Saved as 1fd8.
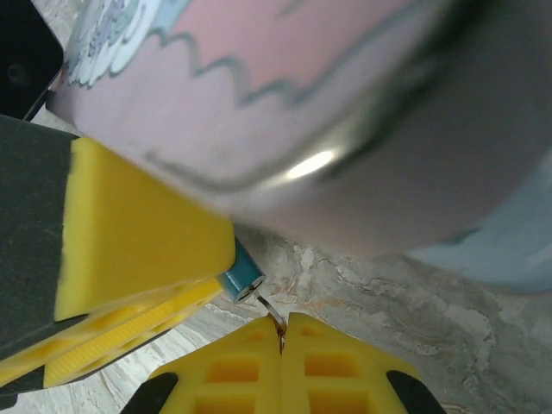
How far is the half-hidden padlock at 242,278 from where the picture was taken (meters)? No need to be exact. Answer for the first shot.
The camera is 0.08 m from the half-hidden padlock at 242,278.

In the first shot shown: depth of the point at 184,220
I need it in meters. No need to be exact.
Depth: 0.08 m.

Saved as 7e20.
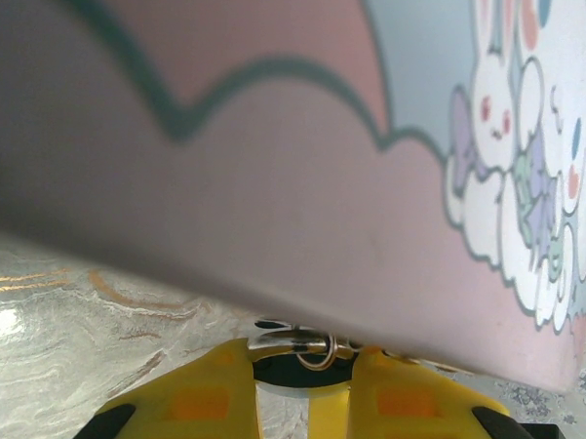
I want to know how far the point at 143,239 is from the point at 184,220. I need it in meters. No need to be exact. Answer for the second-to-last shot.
The distance is about 0.01 m.

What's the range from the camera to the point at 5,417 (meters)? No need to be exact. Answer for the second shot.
The camera is 0.11 m from the point at 5,417.

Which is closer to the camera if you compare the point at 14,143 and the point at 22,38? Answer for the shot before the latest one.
The point at 14,143 is in front.

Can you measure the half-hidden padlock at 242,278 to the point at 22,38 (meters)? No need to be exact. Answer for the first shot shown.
Just about 0.11 m.

